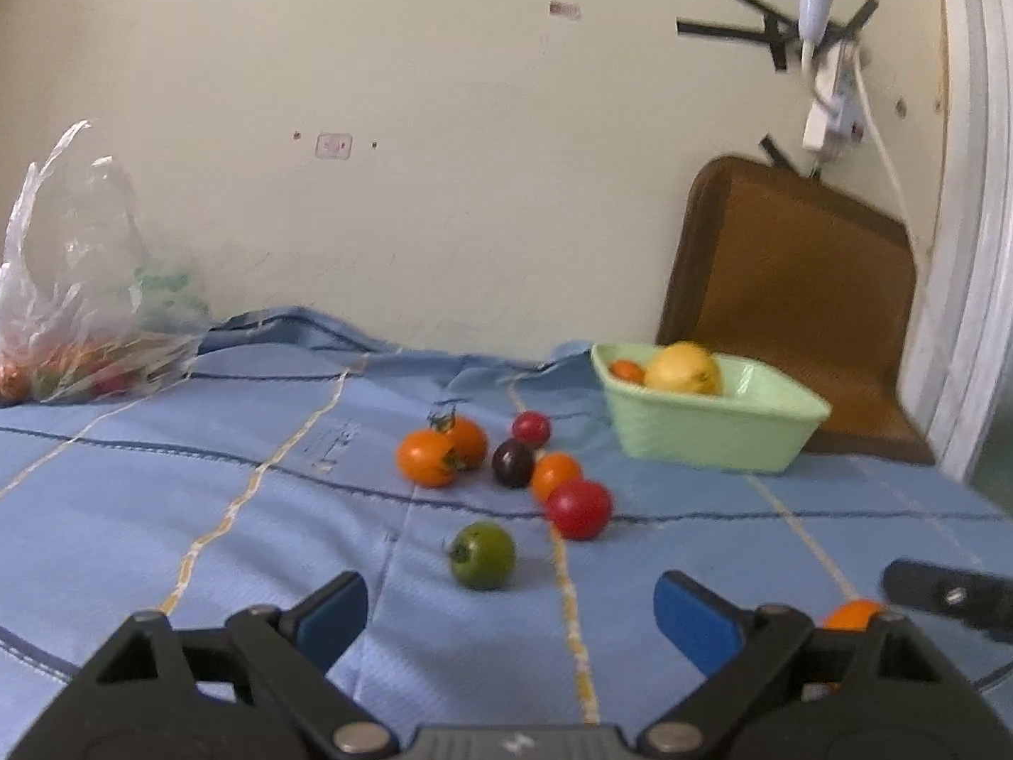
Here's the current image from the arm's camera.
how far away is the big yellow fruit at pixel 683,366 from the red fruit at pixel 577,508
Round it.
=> 20 cm.
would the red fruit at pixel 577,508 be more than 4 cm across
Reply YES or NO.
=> NO.
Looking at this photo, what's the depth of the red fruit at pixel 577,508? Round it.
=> 24 cm.
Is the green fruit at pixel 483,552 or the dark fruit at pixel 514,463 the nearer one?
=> The green fruit.
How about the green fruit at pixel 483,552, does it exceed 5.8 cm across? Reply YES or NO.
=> NO.
